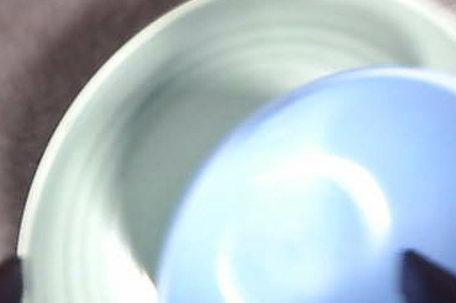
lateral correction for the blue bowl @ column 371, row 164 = right
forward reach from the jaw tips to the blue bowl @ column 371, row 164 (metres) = 0.098
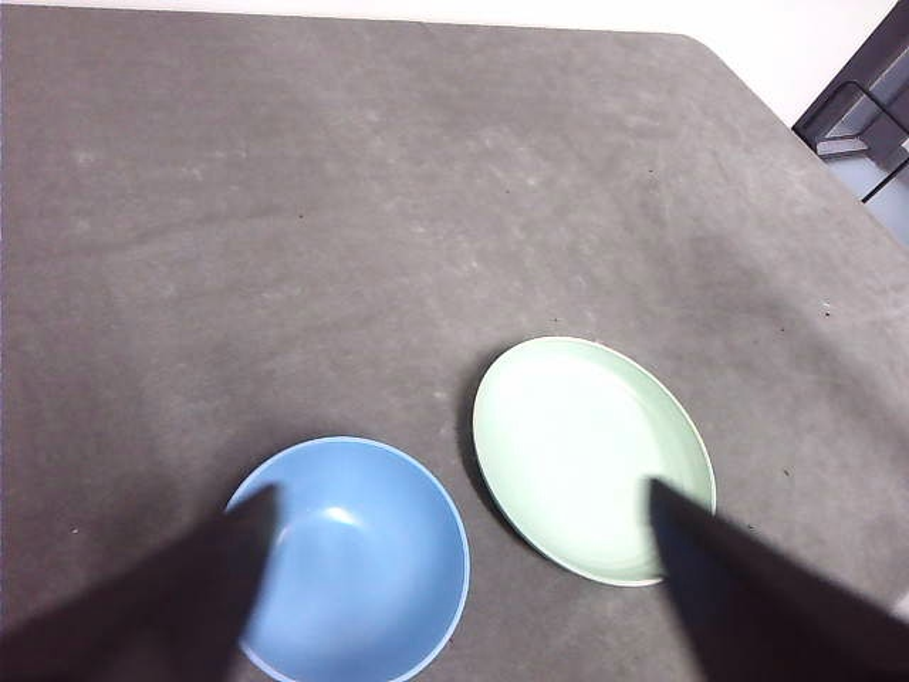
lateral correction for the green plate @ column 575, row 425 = right
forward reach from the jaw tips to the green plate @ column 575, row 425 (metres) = 0.351
